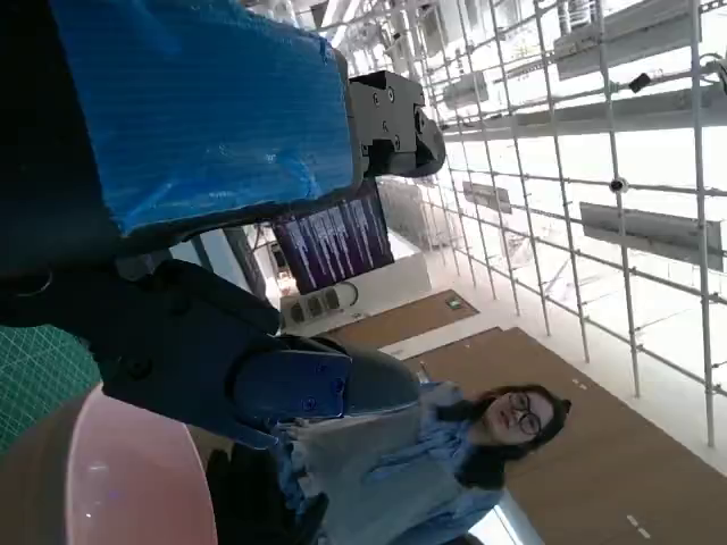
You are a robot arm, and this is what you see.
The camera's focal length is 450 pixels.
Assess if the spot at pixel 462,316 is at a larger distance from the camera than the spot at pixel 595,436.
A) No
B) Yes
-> B
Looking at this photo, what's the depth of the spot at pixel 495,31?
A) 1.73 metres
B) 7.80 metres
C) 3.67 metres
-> C
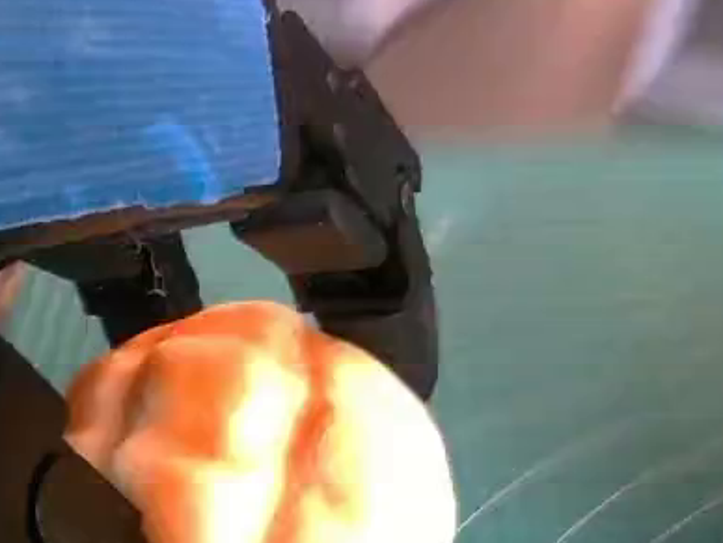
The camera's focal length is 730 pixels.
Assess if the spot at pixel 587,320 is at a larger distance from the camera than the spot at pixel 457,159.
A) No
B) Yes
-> A
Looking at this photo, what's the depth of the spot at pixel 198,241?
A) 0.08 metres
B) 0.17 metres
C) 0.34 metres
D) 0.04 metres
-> C
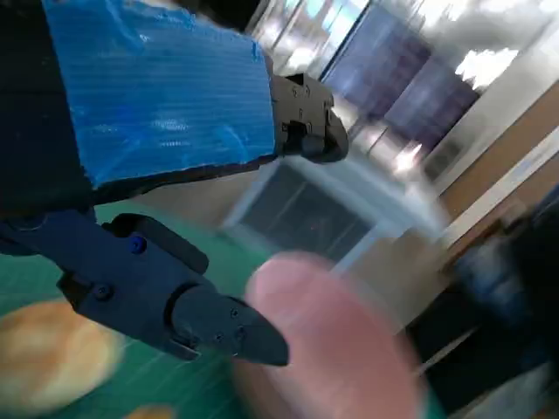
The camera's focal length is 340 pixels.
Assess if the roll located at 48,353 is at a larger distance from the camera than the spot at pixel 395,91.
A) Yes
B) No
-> B
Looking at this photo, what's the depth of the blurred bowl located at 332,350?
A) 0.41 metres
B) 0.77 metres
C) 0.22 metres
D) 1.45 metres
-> A
